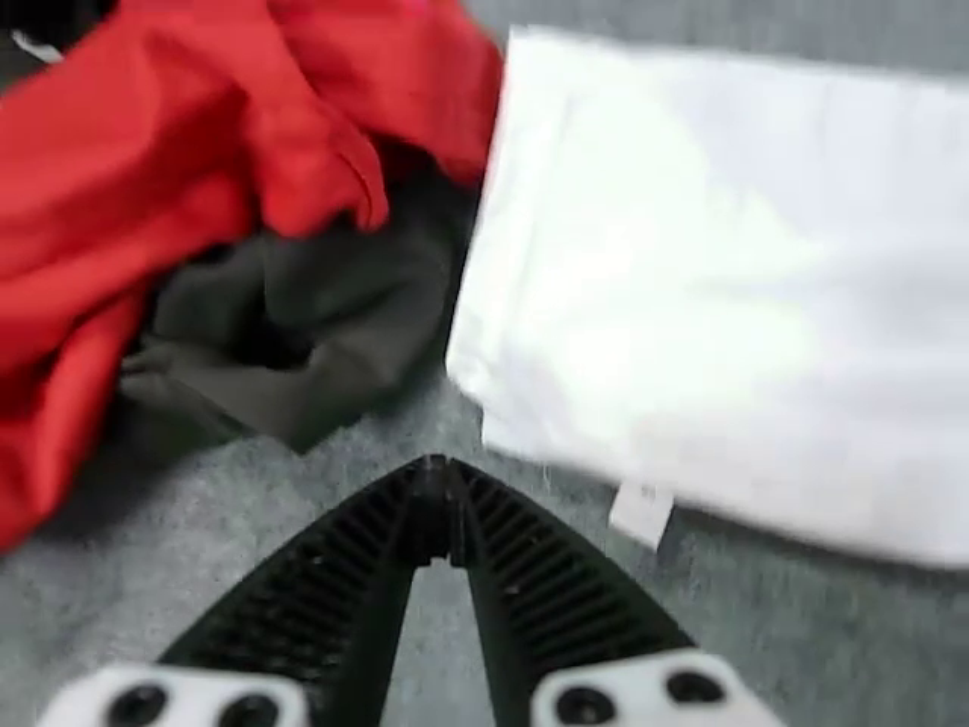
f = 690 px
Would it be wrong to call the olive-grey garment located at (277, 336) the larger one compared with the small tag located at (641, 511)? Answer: No.
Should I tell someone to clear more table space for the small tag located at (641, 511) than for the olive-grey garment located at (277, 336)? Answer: No.
